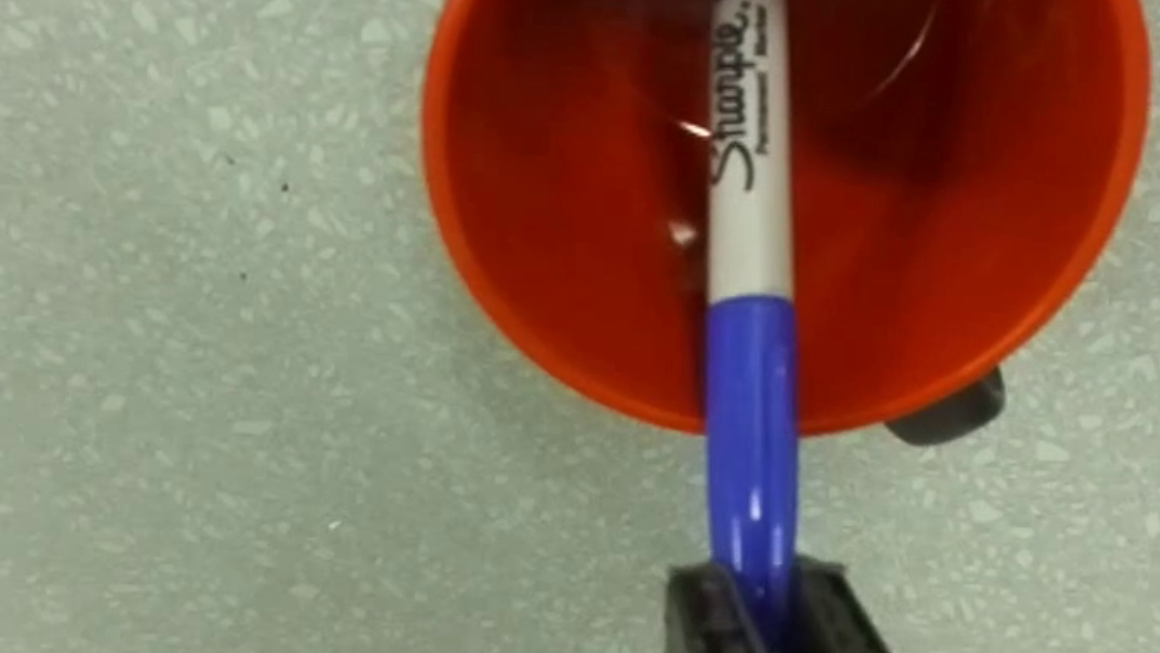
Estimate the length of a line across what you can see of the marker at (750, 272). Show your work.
True size ~ 1.2 cm
Opposite edges: (708, 272), (790, 272)
Apparent size = 790 - 708 = 82 px
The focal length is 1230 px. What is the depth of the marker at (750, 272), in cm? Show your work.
Depth = focal length * true size / apparent size = 1230 * 1.2 / 82 = 18.0 cm
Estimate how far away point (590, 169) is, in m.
0.207
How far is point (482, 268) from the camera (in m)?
0.170
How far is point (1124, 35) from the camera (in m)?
0.143
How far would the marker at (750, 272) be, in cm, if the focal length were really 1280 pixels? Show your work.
Depth = focal length * true size / apparent size = 1280 * 1.2 / 82 = 18.7 cm
